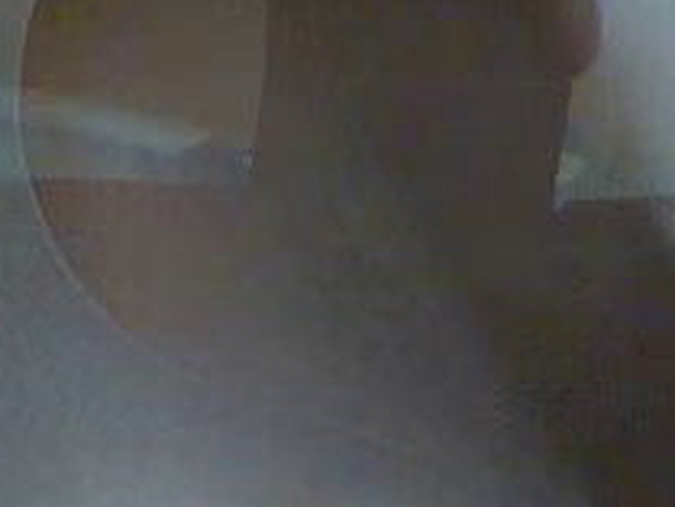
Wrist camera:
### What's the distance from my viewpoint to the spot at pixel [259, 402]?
around 0.086 m

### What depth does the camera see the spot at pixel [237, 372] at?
around 0.085 m

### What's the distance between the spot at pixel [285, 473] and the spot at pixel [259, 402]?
around 0.007 m

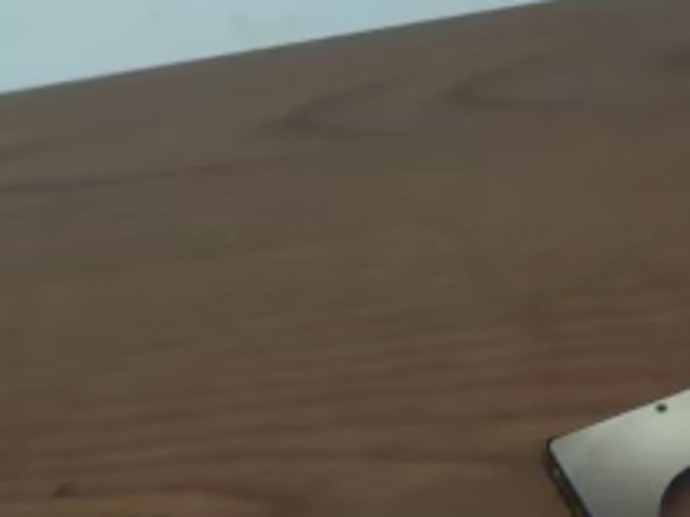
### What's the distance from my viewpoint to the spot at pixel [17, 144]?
around 0.564 m

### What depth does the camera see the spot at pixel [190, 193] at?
around 0.491 m

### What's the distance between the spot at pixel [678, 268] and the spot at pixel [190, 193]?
around 0.223 m

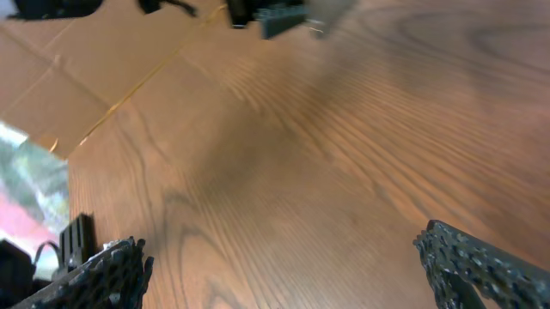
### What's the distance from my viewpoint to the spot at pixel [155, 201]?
around 0.488 m

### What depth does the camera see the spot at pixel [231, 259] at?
around 0.347 m

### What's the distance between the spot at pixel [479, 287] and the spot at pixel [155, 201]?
around 0.495 m

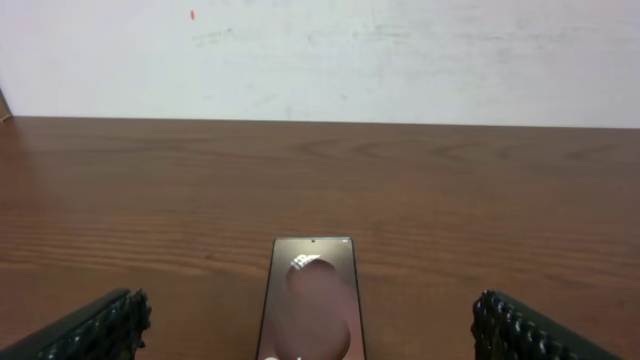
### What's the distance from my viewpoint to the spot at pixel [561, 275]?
around 0.327 m

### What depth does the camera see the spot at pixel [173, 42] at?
around 0.565 m

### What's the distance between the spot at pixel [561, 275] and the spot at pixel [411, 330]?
around 0.157 m

